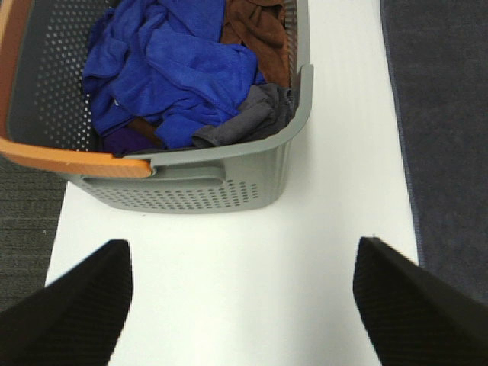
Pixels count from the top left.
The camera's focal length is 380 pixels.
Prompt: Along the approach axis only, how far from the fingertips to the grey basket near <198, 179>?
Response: 19.6 centimetres

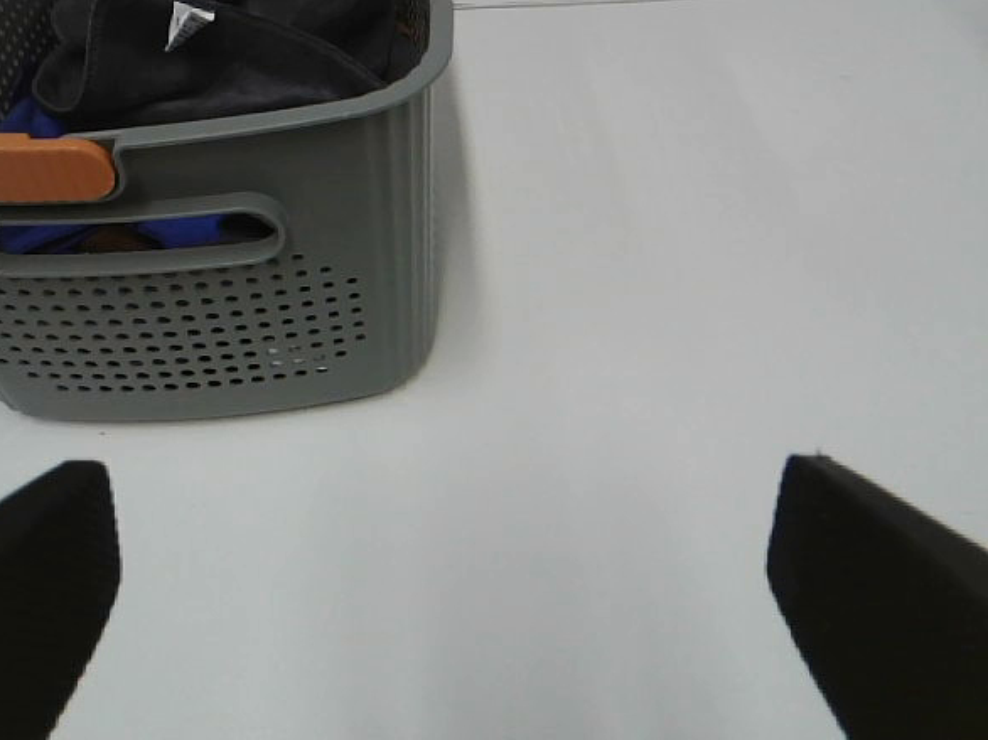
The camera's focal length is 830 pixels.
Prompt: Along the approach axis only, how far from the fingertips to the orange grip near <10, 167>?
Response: 17.6 centimetres

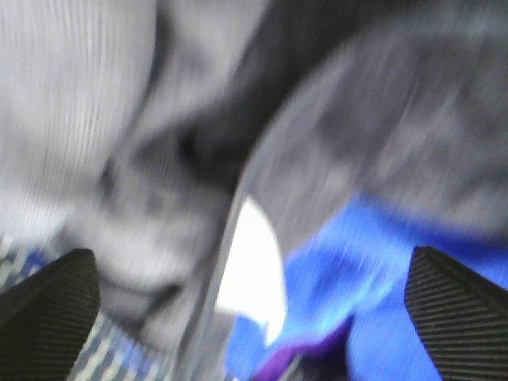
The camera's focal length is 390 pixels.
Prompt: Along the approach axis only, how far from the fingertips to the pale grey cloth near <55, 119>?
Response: 1.9 centimetres

